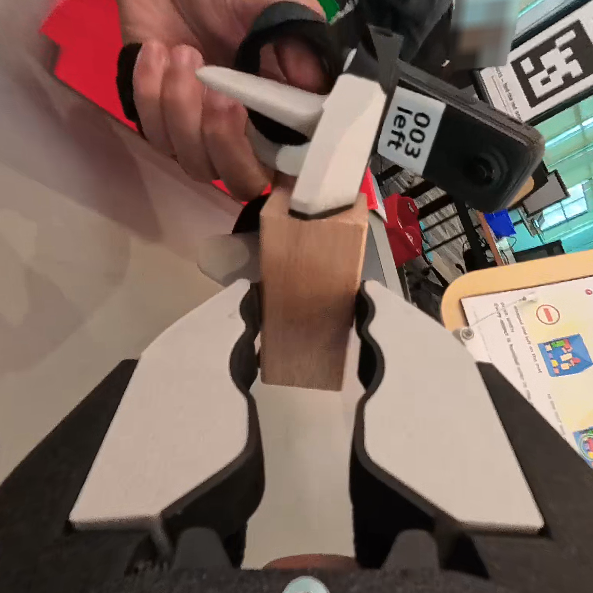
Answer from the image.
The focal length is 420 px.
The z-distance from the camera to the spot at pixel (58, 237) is 10.2 inches.
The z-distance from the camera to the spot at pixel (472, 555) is 2.3 inches.
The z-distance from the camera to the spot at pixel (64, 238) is 10.3 inches.
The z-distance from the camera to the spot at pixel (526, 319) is 16.4 inches.
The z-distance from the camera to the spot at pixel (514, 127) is 8.0 inches.
